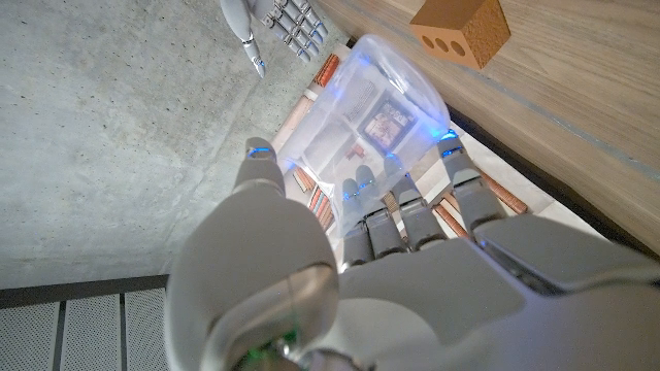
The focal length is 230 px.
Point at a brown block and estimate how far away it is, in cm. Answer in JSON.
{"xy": [459, 27], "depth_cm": 22.4}
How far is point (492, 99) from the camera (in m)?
0.381
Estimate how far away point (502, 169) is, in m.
0.483
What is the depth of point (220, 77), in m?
0.838
